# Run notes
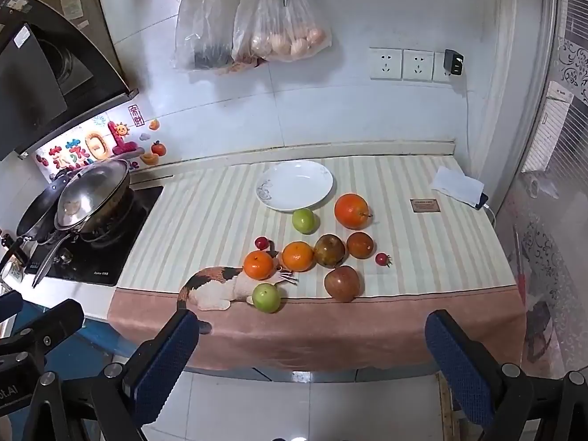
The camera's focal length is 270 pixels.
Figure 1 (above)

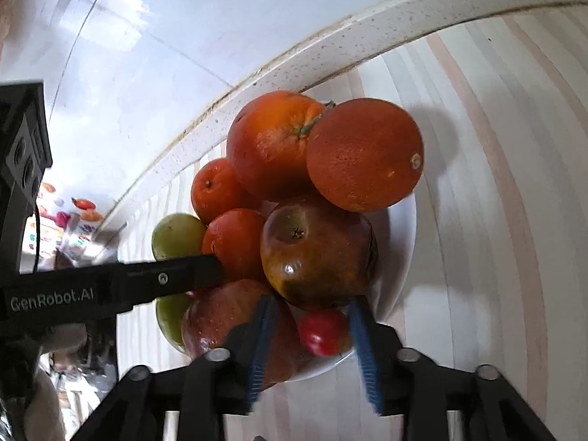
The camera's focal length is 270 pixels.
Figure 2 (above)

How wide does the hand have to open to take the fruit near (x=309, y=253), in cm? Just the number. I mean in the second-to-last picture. 7.3
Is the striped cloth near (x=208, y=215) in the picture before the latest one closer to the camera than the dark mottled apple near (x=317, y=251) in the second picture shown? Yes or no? no
